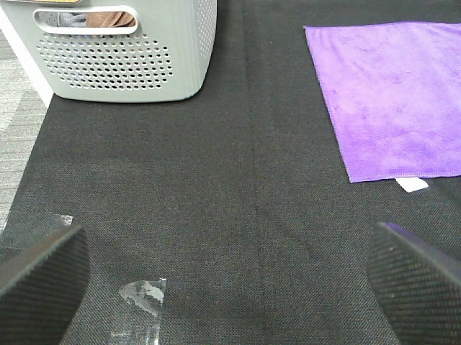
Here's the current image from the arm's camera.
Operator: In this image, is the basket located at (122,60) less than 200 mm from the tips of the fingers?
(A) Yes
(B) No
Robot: B
